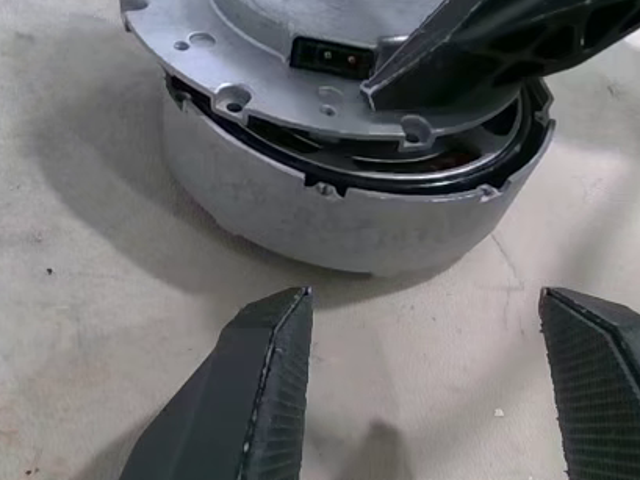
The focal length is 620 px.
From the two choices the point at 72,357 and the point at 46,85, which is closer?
the point at 72,357

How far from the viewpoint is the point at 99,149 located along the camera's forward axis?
0.474ft

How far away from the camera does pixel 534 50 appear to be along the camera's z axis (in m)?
0.117

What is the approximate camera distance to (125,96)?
0.156 m

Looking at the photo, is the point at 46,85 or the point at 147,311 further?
the point at 46,85

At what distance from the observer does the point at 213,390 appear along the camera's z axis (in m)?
0.073

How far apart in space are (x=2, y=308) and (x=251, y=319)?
0.051m

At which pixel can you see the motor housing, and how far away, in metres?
(337, 199), 0.114 metres

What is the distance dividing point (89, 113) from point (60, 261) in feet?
0.142

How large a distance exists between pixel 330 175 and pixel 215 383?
0.051 m

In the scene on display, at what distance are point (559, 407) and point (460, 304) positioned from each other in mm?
38

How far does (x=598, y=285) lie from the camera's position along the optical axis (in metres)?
0.151

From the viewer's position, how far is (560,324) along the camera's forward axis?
102mm

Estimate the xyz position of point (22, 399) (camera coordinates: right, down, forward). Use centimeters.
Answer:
(-4.9, 2.7, 10.5)

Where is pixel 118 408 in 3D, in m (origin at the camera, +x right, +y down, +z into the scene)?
(-0.034, 0.029, 0.107)

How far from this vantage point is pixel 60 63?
15.9 centimetres

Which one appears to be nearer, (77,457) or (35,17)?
(77,457)

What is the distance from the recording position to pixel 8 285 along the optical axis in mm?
118
